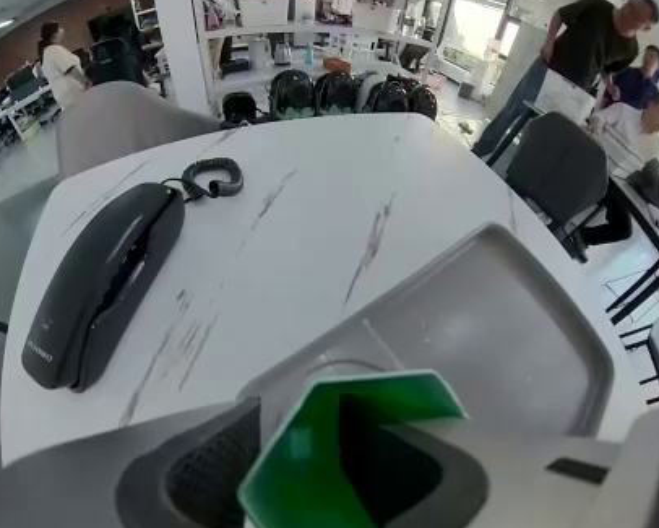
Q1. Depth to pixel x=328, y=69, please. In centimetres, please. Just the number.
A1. 183.6

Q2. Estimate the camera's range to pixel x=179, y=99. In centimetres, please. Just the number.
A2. 144.2

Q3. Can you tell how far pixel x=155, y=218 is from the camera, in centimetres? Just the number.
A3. 16.6

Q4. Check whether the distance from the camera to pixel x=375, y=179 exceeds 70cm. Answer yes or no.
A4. no

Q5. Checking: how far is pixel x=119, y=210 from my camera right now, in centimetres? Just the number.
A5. 15.5

